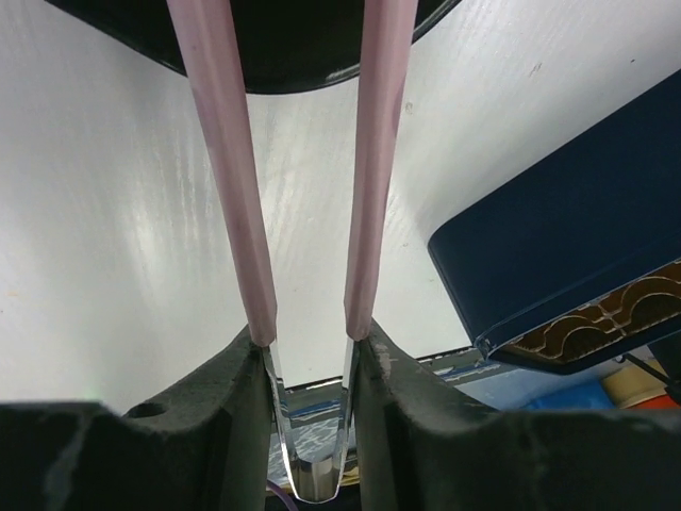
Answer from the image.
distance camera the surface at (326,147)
5.9 inches
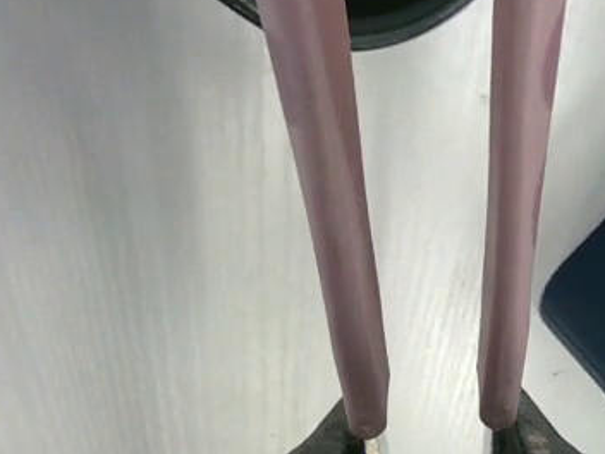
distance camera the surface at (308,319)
8.9 inches
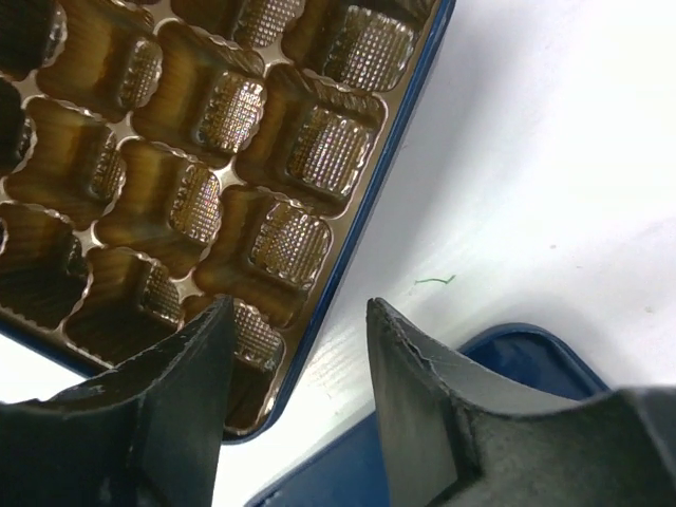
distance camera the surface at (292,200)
6.4 inches
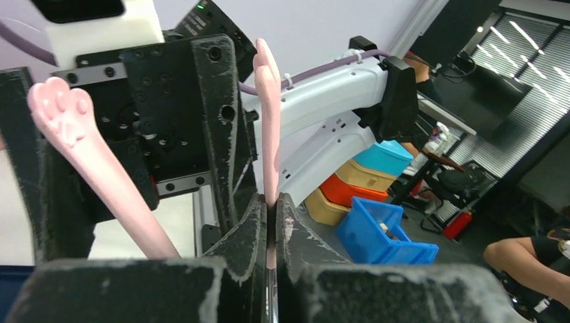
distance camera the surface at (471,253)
146.1 inches
